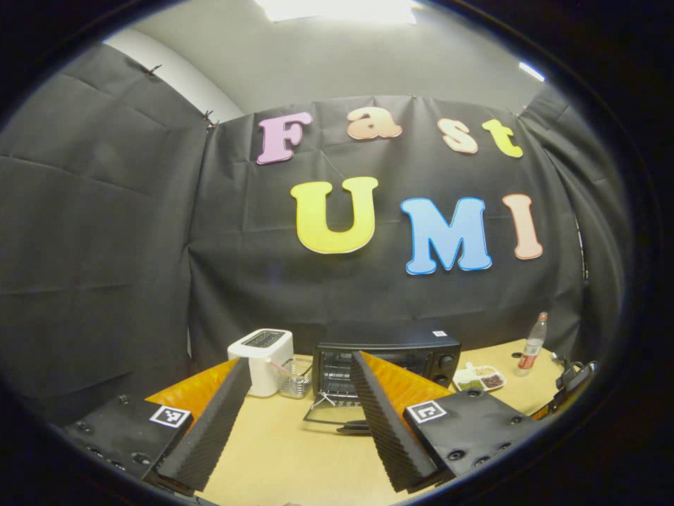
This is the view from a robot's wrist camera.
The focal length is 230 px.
Query: Measure the straight-line distance from the point at (479, 247) to the point at (306, 282). (Unit: millimetres)
Result: 705
Query: Distance of the point at (261, 214) from the lens? (Unit: millimetres)
Result: 914
Query: Of the two, the point at (201, 237) and the point at (479, 247), which one is farther back?
Result: point at (201, 237)
Query: The point at (260, 405) further away than the point at (284, 117)?
Result: no
Query: Kindly provide the distance between the point at (260, 405) and the point at (201, 237). (Unit: millimetres)
Result: 826
Query: Quick one: depth of the point at (306, 282)? (Unit: millimetres)
Result: 828
